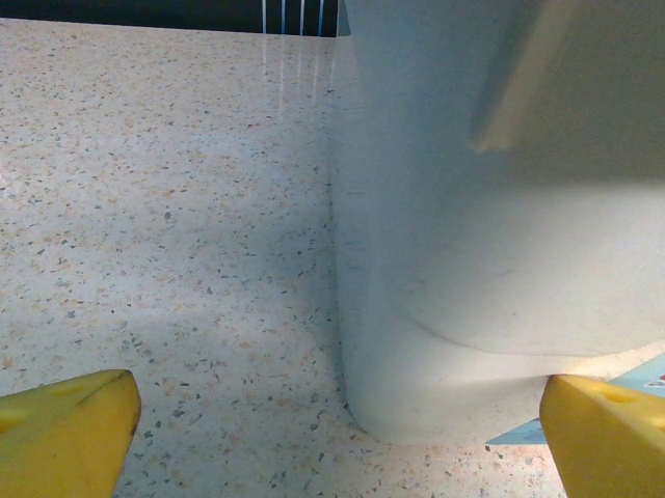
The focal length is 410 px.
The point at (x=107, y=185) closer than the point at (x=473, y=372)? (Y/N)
N

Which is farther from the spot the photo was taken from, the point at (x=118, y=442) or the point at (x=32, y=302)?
the point at (x=32, y=302)

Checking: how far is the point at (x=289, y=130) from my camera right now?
28.6 centimeters

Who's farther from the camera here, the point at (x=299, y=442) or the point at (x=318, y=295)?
the point at (x=318, y=295)

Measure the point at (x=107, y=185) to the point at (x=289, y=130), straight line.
12.3 centimeters

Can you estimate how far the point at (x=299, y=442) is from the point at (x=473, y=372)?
8.6 centimeters

